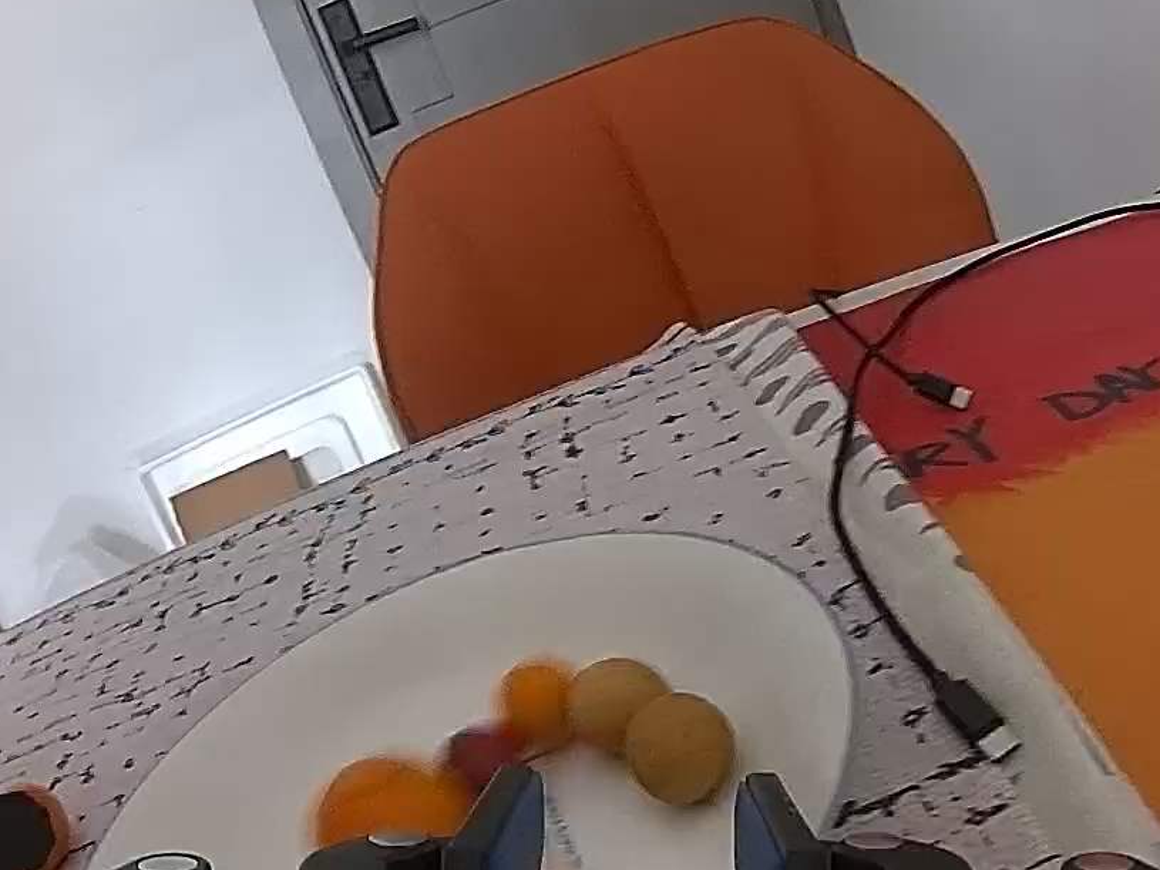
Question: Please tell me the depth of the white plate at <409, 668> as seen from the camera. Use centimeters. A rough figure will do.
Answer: 31cm

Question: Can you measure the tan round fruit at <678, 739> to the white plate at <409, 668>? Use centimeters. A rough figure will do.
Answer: 11cm

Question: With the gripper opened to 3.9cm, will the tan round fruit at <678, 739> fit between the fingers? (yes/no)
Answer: Yes

